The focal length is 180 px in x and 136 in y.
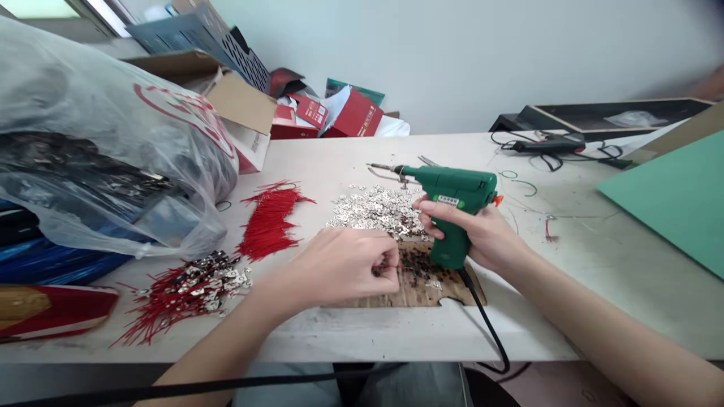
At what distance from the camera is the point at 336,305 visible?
22.5 centimetres

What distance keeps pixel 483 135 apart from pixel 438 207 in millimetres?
505

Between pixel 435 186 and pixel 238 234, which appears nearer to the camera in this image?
pixel 435 186

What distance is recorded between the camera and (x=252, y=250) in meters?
0.283

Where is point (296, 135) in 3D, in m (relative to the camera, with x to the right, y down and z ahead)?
(-0.298, -0.423, 0.832)

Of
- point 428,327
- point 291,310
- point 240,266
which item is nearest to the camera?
point 291,310

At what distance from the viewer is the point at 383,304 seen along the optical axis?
22.4 centimetres

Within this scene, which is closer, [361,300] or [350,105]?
[361,300]

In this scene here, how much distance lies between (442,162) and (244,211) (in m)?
0.448

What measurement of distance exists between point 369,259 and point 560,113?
116.2cm

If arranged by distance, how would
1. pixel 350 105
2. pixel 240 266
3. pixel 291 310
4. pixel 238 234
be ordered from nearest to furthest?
pixel 291 310, pixel 240 266, pixel 238 234, pixel 350 105

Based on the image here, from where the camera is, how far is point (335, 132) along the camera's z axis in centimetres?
119.3

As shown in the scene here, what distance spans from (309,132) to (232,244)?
0.772 m

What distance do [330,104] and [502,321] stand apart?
1.236m

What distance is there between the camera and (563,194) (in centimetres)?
34.5

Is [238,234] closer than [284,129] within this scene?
Yes

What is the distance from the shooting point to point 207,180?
223 mm

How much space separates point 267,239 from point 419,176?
10.29 inches

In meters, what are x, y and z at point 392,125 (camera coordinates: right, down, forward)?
(0.177, -0.606, 1.040)

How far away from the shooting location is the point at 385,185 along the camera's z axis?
0.381 meters

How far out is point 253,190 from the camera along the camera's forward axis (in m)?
0.383

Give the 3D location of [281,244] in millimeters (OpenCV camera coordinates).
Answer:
(-128, 85, 290)

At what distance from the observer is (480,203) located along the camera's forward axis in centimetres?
18.5
